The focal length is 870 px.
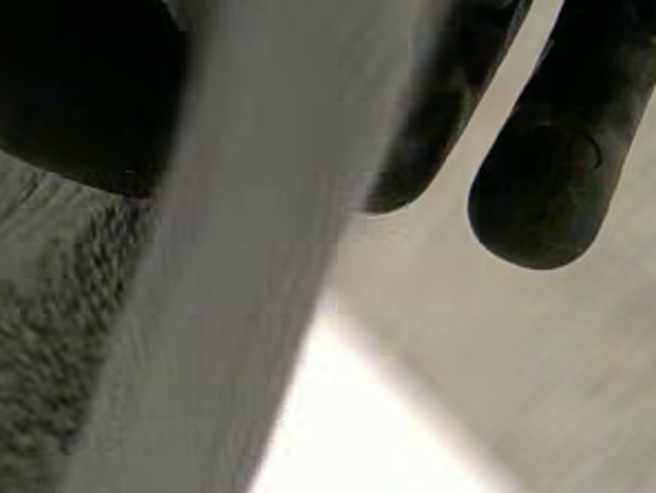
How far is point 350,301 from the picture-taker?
0.659 meters

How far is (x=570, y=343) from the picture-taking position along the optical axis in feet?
2.003

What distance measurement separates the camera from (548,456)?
24.65 inches

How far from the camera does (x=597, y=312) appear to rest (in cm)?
60.2

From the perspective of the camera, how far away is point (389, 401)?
0.630m

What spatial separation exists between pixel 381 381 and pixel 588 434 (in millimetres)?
148

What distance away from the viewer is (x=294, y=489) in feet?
1.534

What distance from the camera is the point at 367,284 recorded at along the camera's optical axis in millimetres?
653

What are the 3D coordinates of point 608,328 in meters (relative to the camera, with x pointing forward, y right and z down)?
(0.601, 0.188, 0.056)

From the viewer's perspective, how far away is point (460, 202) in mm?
624

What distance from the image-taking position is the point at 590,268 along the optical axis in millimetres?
601

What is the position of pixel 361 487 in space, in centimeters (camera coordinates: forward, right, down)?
(51.7, 1.9, 14.3)

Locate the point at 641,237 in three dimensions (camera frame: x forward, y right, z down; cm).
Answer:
(58.7, 20.4, -0.5)
